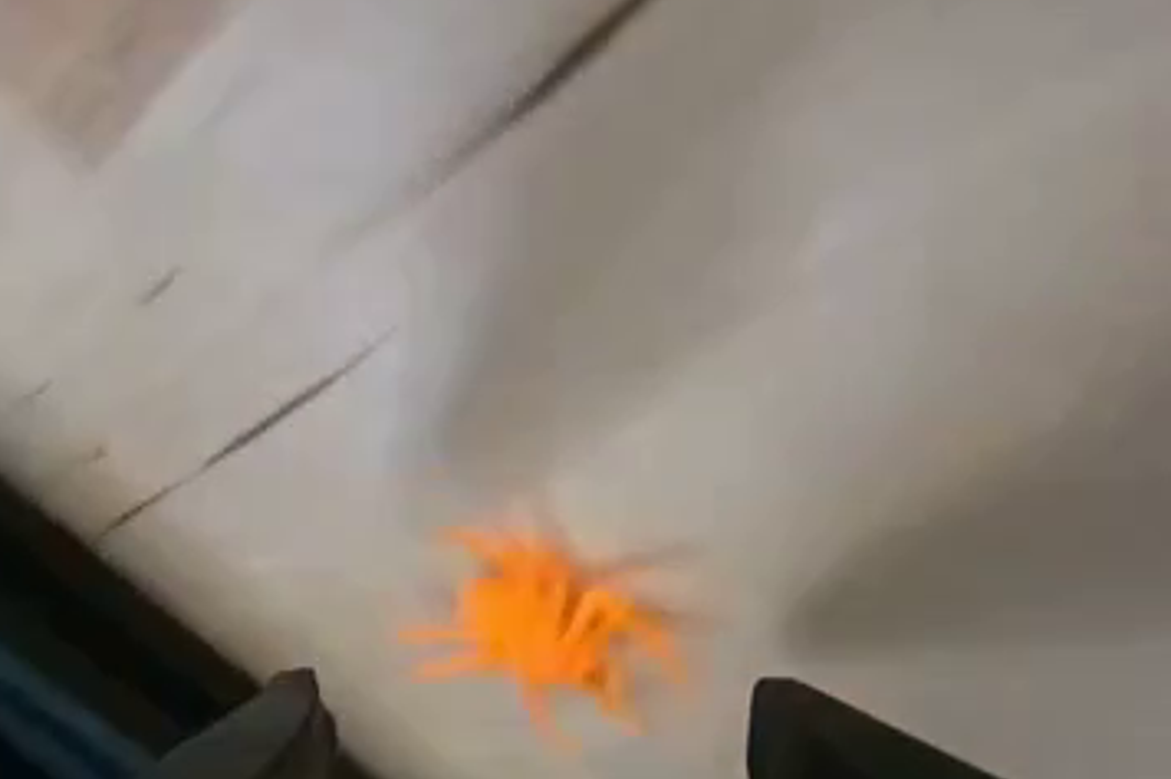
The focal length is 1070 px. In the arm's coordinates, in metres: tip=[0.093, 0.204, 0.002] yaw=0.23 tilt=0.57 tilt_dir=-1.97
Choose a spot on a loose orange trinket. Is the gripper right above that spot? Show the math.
Loose orange trinket: pixel (544, 619)
Where the gripper would land: (581, 665)
Error right in the picture ≈ -0.005 m
Error up in the picture ≈ 0.006 m
Picture right, in the arm's axes = (cos(yaw), sin(yaw)) = (cos(0.23), sin(0.23)) = (0.974, 0.228)
Picture up, in the arm's axes = (-sin(yaw), cos(yaw)) = (-0.228, 0.974)
Move = error right × picture right + error up × picture up = -0.005 × (0.974, 0.228) + 0.006 × (-0.228, 0.974) = (-0.006, 0.005) m
Target = tip + move = (0.093, 0.204) + (-0.006, 0.005) = (0.087, 0.209) m
Length of the move = √((-0.006)² + 0.005²) = 0.008 m
Lined up (within 0.02 m)? 0.008 < 0.02, so yes
